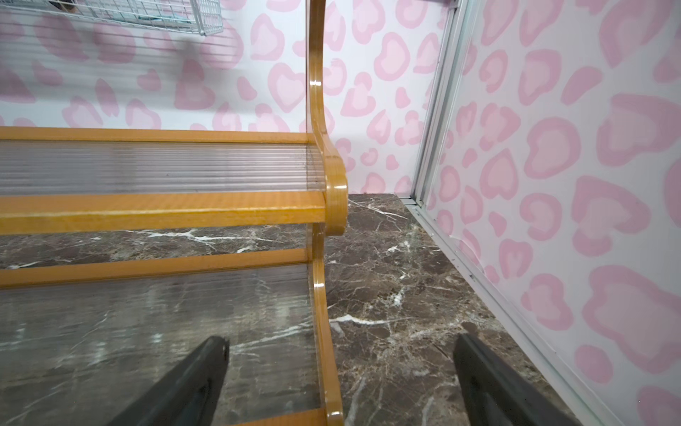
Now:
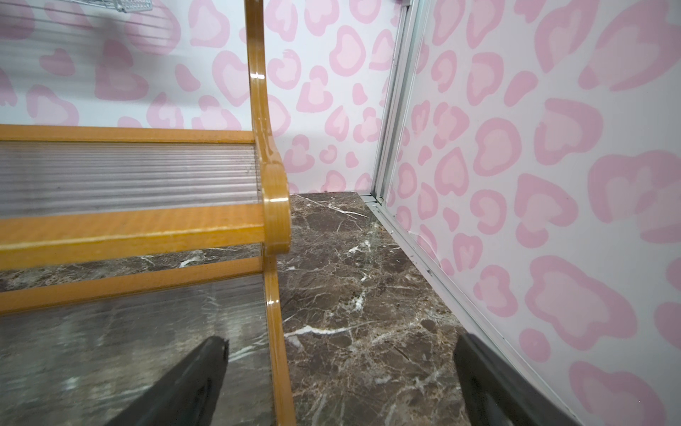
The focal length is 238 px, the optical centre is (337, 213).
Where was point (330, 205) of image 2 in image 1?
[369, 205]
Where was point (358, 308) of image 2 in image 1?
[396, 304]
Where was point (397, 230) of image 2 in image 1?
[437, 233]
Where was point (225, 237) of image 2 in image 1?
[294, 215]
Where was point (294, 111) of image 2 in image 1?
[339, 115]
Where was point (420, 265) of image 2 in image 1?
[462, 269]
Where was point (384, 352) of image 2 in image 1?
[422, 348]
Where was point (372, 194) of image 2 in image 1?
[412, 197]
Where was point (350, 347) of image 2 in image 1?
[389, 339]
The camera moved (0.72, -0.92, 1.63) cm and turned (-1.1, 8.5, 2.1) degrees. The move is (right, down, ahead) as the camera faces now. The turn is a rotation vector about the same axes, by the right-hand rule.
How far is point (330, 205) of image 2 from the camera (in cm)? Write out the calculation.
In image 1: (369, 205)
Lens distortion: small
With the camera's turn undone = (369, 205) rotated by (1.1, -8.5, -2.1) degrees = (333, 200)
Parallax in y = 200 - 205 = -5 px, too small to triangulate
Estimated depth ≈ 46.9 cm
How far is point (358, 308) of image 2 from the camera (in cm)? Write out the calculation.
In image 1: (396, 304)
Lens distortion: small, but non-square pixels can throw off triangulation
Estimated depth ≈ 27.1 cm
